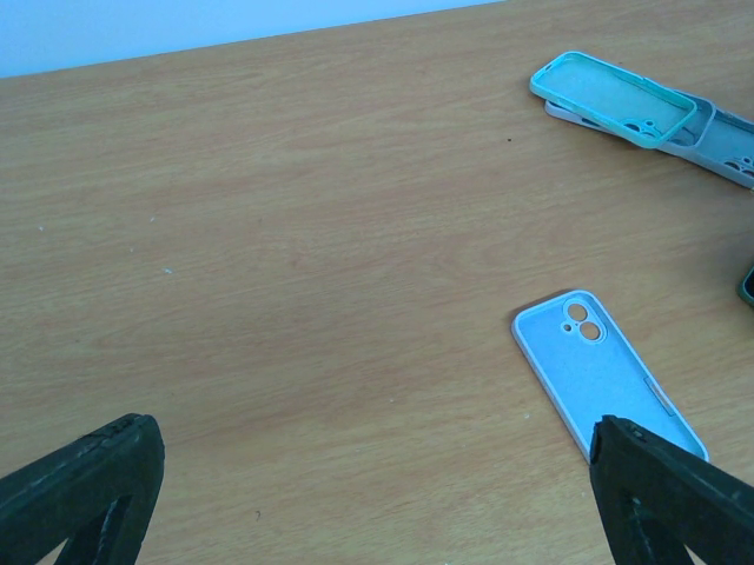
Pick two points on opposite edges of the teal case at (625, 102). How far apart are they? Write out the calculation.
Real span: about 15.2 cm
Endpoints: (548, 64), (678, 129)
Span in pixels = sqrt((678 - 548)^2 + (129 - 64)^2) = 145 px
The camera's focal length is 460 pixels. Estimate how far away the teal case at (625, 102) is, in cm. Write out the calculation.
Distance = focal length * real span / span in pixels = 460 * 15.2 / 145 = 48.2 cm
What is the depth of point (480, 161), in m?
0.455
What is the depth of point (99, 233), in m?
0.416
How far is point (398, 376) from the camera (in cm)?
35.2
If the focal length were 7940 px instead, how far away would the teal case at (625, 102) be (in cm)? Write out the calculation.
Distance = focal length * real span / span in pixels = 7940 * 15.2 / 145 = 832.3 cm
